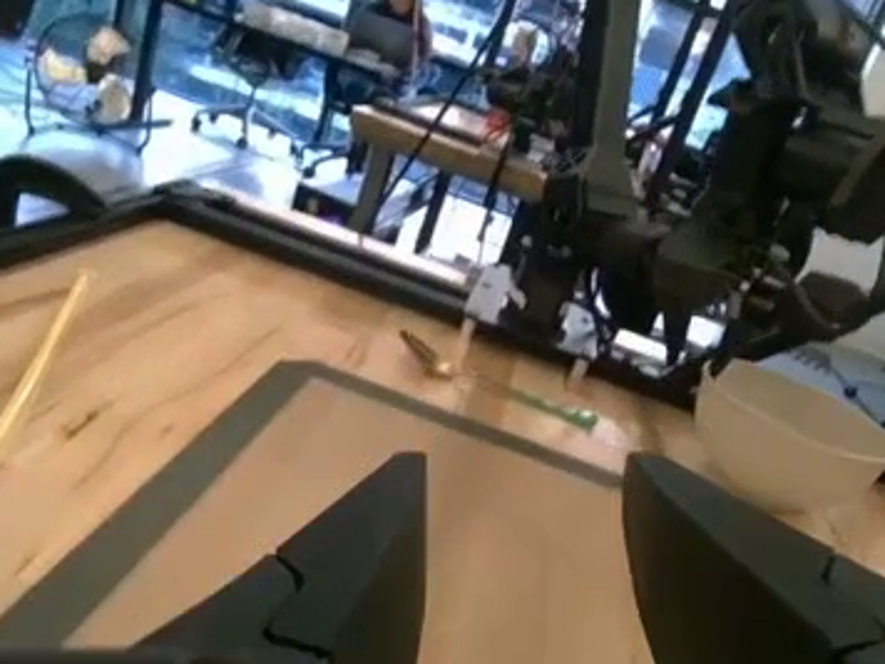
Query: By how much should the gripper move forward to bring its tips level with the yellow stick at (13, 416)? No need to be exact.
Result: 0.28 m
Query: how far sideways is the yellow stick at (13, 416) from the tool tip
No need to be exact.
Result: 0.24 m left
